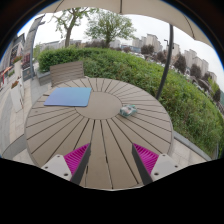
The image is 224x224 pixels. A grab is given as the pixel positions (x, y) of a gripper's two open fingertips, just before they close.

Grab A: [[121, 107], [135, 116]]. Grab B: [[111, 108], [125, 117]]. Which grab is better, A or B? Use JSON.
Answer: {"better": "A", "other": "slips"}

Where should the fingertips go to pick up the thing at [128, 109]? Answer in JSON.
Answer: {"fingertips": [[120, 106], [135, 116]]}

